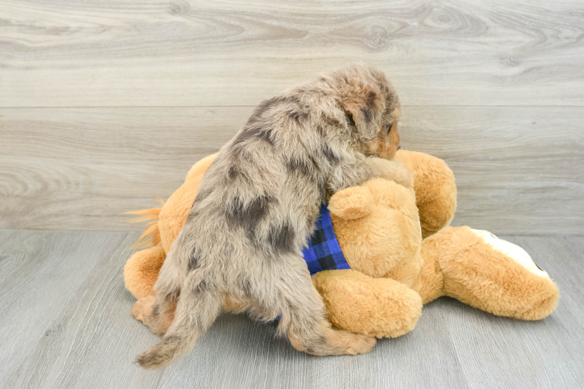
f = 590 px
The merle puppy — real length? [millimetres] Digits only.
369

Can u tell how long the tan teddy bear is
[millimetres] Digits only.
442

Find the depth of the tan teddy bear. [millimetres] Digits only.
606

